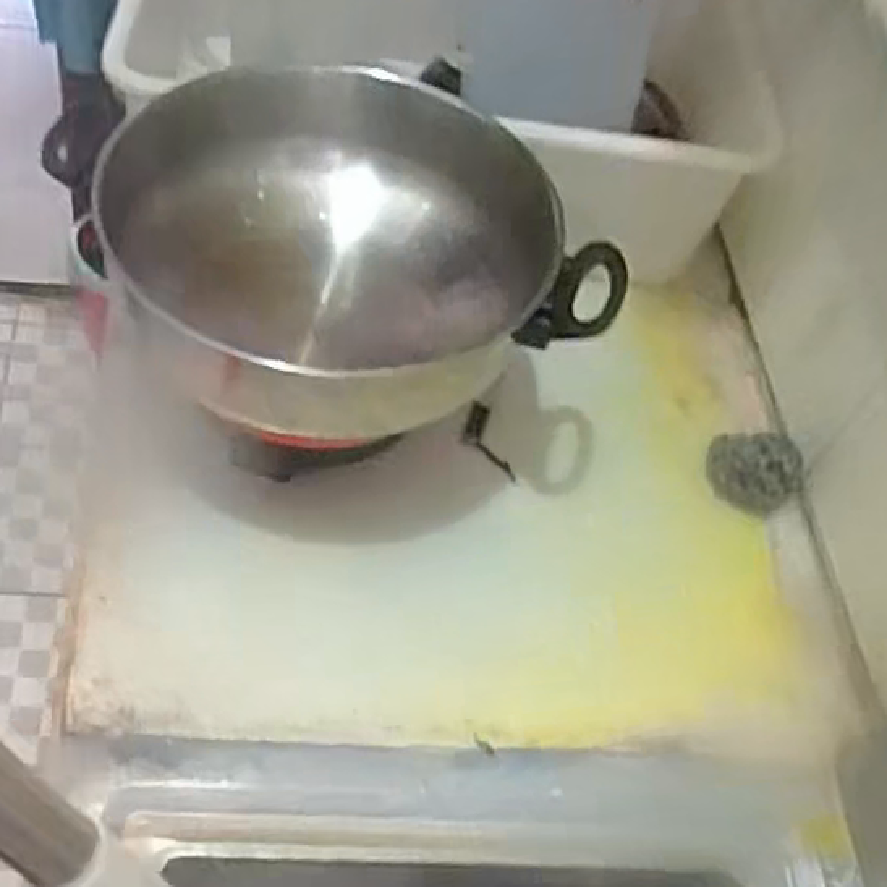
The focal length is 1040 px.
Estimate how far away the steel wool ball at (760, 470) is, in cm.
87.7
